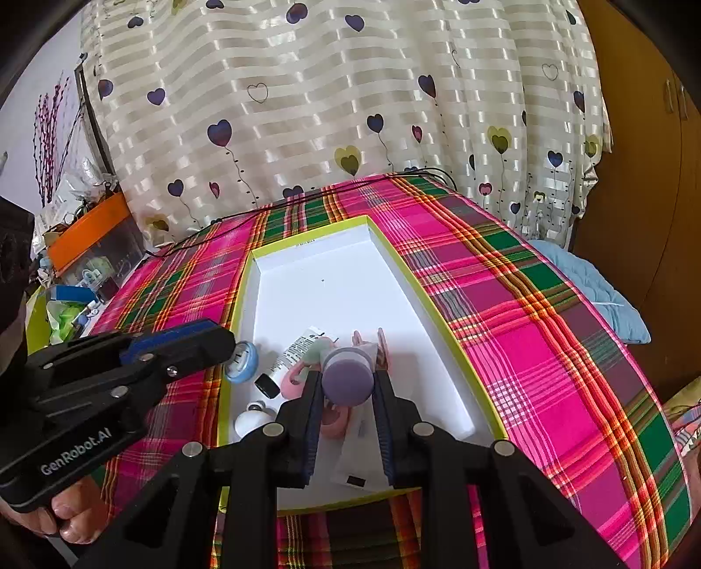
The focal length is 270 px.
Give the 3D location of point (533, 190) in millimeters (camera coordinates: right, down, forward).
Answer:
(551, -349, 600)

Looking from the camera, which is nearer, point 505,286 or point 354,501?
point 354,501

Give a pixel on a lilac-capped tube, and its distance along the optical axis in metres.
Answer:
(347,377), 0.112 metres

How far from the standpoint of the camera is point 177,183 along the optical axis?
1.731 feet

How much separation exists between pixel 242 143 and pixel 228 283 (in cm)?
37.6

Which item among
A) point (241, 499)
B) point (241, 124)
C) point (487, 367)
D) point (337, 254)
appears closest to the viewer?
point (241, 499)

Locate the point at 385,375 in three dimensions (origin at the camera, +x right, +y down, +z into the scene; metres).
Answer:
(0.017, 0.030, 0.115)

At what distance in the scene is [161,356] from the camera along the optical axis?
0.321 ft

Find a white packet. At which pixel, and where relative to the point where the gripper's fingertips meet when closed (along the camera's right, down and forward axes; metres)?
(356,463), offset (0.004, 0.053, 0.006)

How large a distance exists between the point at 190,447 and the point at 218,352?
0.209 ft

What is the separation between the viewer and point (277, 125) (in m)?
0.476

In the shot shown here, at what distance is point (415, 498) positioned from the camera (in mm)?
117

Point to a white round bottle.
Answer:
(252, 422)

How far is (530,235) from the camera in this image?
70.9 centimetres

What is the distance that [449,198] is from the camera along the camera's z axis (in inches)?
15.14

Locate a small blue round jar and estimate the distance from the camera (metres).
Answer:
(242, 360), 0.154 metres

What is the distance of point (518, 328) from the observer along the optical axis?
18.1 cm

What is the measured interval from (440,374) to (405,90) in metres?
0.635

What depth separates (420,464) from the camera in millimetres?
69

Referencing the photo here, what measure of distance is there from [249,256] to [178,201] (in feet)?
1.519

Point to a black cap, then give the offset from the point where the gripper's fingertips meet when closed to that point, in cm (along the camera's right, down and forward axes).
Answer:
(267, 386), offset (-5.9, 2.0, 5.2)

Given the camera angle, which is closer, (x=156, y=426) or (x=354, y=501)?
(x=354, y=501)
